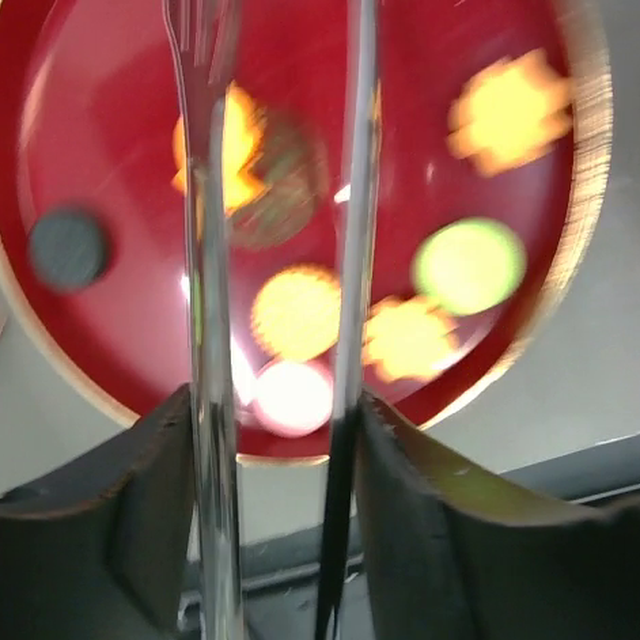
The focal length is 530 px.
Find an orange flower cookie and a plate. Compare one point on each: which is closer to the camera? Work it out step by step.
Orange flower cookie: at (506, 118), depth ~ 22.7 cm
Plate: at (75, 114), depth ~ 28.9 cm
Comparison: 22.7 < 28.9
Closer: orange flower cookie
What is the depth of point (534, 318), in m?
0.237
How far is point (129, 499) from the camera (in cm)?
7.9
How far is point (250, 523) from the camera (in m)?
0.335
